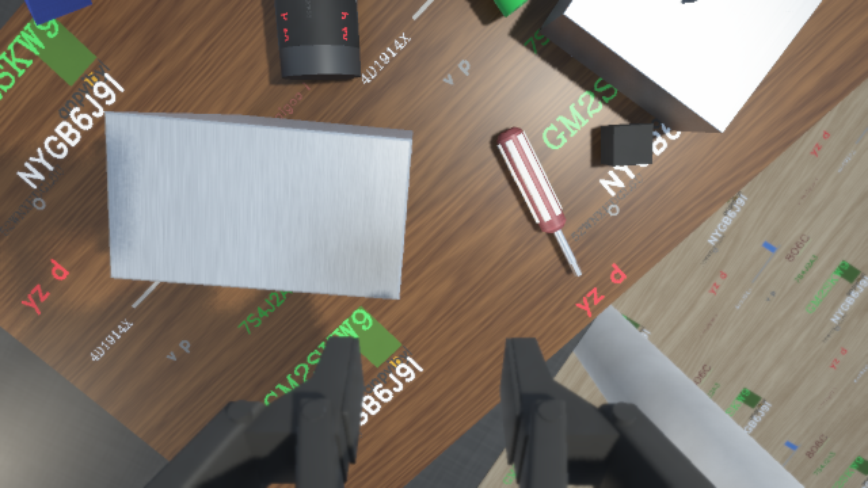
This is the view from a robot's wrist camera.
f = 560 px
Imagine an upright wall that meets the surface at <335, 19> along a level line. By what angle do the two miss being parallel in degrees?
56
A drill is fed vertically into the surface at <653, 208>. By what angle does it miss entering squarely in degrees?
0
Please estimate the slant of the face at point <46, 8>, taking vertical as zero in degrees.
0
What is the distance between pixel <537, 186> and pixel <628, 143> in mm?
59
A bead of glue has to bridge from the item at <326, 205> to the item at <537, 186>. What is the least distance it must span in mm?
53
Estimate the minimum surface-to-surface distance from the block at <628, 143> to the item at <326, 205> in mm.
120
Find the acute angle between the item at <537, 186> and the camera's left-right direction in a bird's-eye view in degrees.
62
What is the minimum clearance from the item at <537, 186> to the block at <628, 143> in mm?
36
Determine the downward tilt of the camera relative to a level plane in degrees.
77
